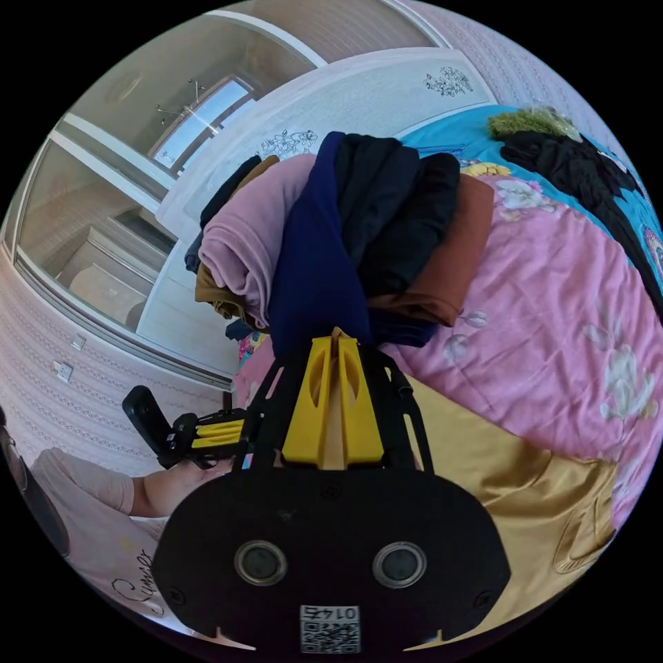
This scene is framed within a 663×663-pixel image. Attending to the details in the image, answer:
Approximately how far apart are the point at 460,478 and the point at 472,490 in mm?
17

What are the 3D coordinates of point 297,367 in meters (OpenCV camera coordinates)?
(-0.018, 0.013, 0.095)

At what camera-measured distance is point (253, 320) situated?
0.859 ft

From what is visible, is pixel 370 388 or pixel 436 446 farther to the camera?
pixel 436 446

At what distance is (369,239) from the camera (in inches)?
6.29

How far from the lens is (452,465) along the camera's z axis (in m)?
0.13

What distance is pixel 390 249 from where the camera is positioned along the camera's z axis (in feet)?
0.49

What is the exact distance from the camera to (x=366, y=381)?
0.282ft

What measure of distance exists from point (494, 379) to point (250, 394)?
1.133ft

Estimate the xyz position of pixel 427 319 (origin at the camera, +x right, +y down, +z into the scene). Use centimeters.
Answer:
(9.2, -2.0, 17.6)

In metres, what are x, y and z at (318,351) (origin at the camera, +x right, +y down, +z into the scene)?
(-0.009, 0.006, 0.105)

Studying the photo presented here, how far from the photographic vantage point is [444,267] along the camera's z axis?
0.15 metres

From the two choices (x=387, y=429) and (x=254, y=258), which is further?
(x=254, y=258)

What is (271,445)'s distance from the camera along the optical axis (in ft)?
0.20

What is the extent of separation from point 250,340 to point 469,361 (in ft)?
1.27

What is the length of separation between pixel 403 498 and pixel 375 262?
0.528ft

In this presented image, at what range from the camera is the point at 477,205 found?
15.4cm

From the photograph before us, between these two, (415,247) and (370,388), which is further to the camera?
(415,247)

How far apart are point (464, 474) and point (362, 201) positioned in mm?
260

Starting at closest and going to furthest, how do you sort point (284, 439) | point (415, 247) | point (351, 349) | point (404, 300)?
point (284, 439) → point (351, 349) → point (415, 247) → point (404, 300)

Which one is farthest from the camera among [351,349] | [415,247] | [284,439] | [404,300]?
[404,300]

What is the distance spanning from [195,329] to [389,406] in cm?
132.2

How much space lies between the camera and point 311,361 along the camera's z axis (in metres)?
0.10
